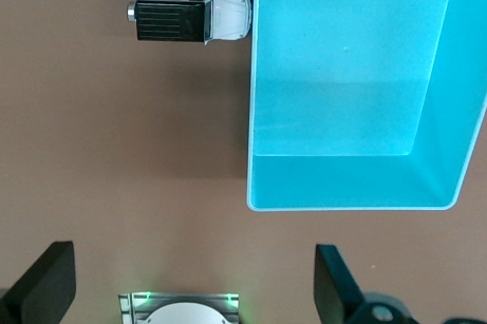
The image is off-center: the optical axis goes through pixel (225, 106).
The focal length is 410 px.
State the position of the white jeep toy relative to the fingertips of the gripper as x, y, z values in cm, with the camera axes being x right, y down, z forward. (-2.3, -15.2, 25.5)
